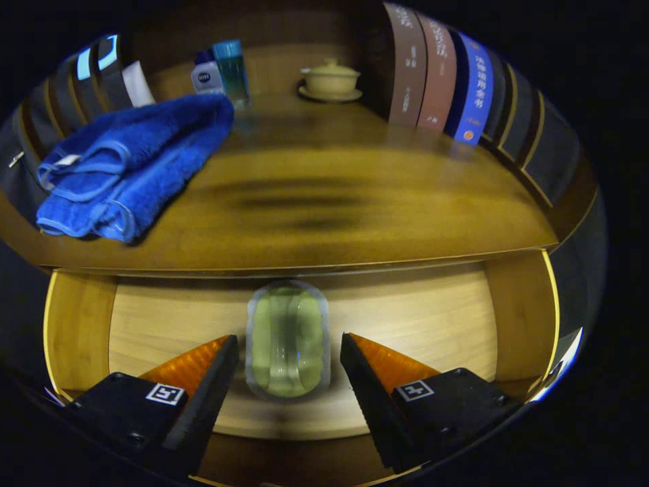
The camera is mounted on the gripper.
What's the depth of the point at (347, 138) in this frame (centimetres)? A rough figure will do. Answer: 17
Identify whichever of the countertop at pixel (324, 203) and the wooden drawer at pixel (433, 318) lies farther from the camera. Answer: wooden drawer
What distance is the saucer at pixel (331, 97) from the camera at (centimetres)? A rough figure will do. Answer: 23
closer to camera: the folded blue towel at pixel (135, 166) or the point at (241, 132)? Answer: folded blue towel at pixel (135, 166)
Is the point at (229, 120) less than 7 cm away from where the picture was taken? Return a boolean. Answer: False
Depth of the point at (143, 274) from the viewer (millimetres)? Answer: 94
